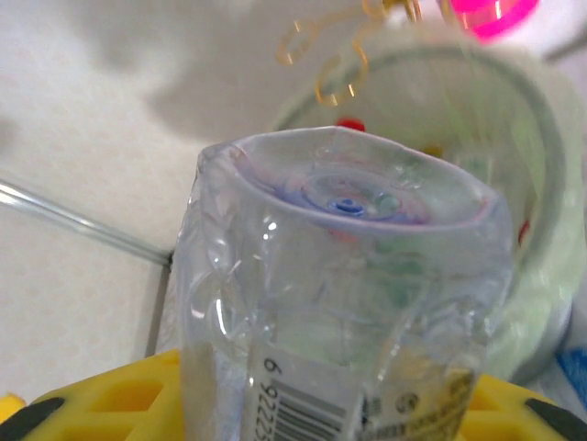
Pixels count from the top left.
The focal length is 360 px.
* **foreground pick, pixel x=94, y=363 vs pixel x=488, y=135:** pixel x=488, y=135
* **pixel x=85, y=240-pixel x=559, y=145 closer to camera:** pixel x=559, y=145
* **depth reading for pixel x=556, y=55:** 505 mm
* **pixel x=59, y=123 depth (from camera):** 611 mm
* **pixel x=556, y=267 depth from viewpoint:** 161 mm
